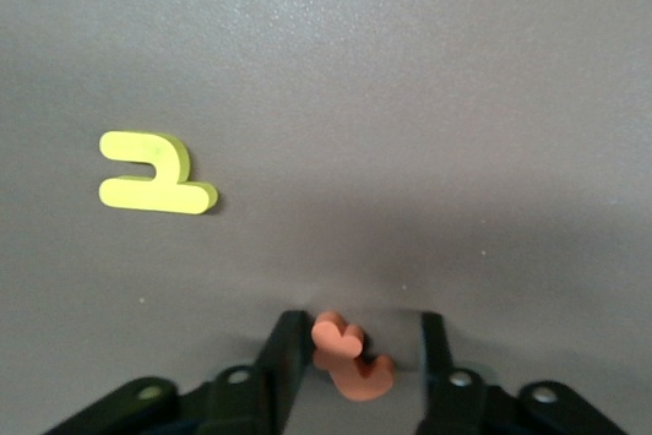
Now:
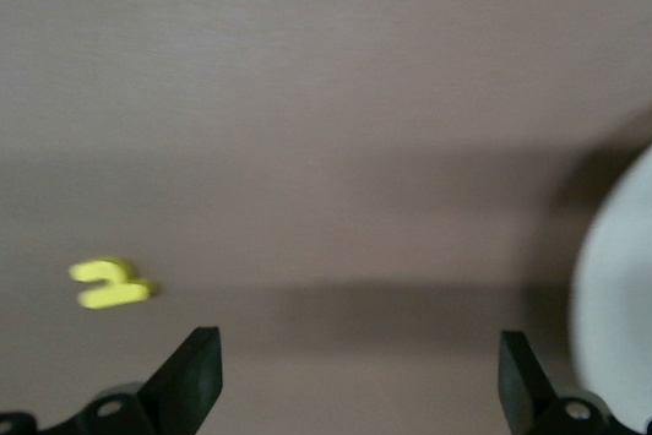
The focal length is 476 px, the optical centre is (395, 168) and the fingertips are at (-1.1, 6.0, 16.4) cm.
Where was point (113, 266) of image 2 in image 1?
[172, 151]
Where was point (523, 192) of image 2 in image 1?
out of view
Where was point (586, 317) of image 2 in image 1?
out of view
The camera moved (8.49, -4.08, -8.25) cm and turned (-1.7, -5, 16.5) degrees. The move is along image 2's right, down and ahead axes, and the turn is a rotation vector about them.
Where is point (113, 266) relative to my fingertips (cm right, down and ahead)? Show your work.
Match in image 1: (172, 151)
Lens distortion: small
Corrected for the turn = (172, 151) rotated by (1.7, 5, -16.5) degrees = (223, 194)
Parallax in x = 223 − 113 = 110 px
Pixels from centre = 223 − 395 = -172 px
Depth = (focal length × move right − pixels from centre × move ahead) / parallax = (476 × 8.49 − (-172) × (-8.25)) / 110 = (4041.24 − 1419) / 110 = 2622.24 / 110 = 23.8 cm
Right of the camera = (x − centre x) × depth / focal length = (113 − 395) × 23.8 / 476 = -14.1 cm
Down from the camera = (y − centre y) × depth / focal length = (266 − 168) × 23.8 / 476 = 4.9 cm
Offset = (right, down, depth) − fingertips = (-14.1, 4.9, 23.8) − (-1.1, 6.0, 16.4) = (-13.0, -1.1, 7.4) cm
Between the fingers? no
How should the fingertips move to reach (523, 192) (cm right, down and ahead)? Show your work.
Match in image 1: out of view, so can't triangulate
Estimated depth ≈ 22.2 cm
Right of the camera = (x − centre x) × depth / focal length = (523 − 395) × 22.2 / 476 = 6.0 cm
Down from the camera = (y − centre y) × depth / focal length = (192 − 168) × 22.2 / 476 = 1.1 cm
Offset = (right, down, depth) − fingertips = (6.0, 1.1, 22.2) − (-1.1, 6.0, 16.4) = (7.1, -4.9, 5.8) cm
Between the fingers? no
